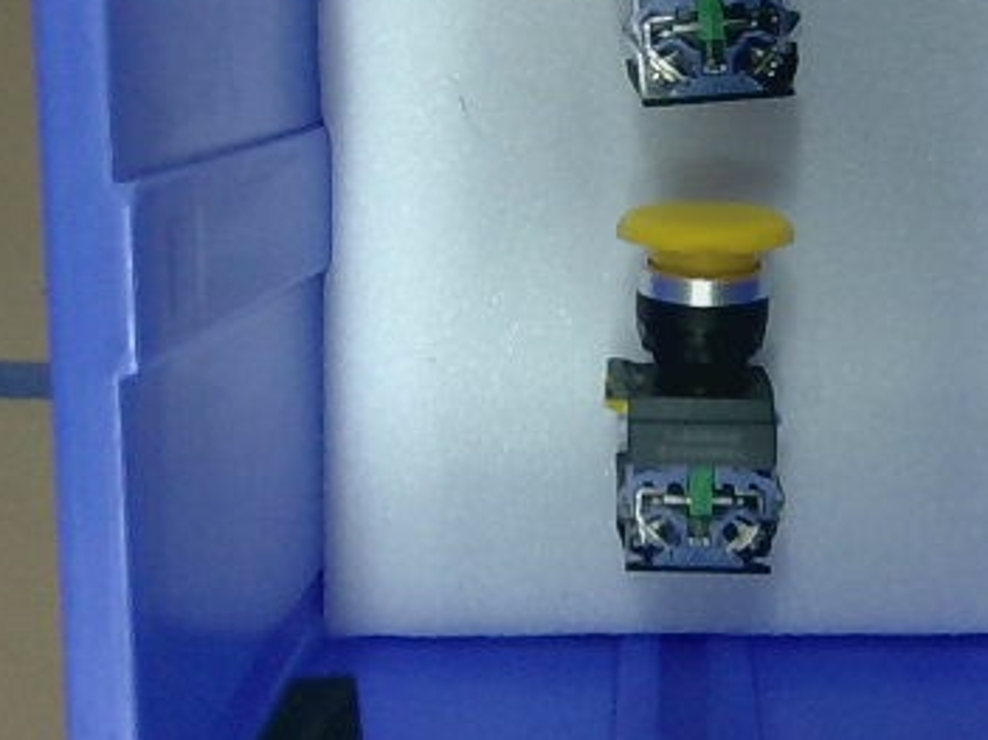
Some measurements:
[request] How much farther forward along the gripper's axis is the yellow cap at (702, 240) than the fingertips, in centimeters? No need to be exact.
[reply] 12
[request] How much should the claw move across and up or down to aim at the yellow cap at (702, 240), in centimeters? No need to be exact. Positive means right and down.
[reply] -1, -4
